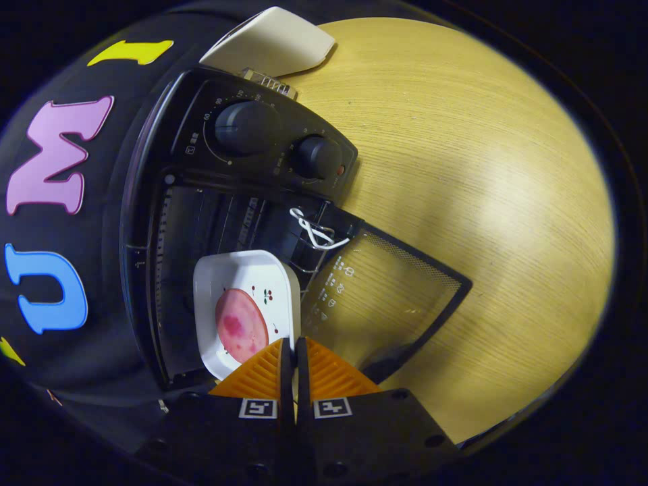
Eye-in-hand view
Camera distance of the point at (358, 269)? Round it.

About 22 cm

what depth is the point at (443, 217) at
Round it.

About 18 cm

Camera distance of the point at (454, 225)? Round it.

About 17 cm

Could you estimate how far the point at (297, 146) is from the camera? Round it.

About 14 cm

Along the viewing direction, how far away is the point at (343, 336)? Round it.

About 23 cm

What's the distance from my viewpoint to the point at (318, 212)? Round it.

About 19 cm

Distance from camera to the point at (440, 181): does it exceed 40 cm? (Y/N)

N

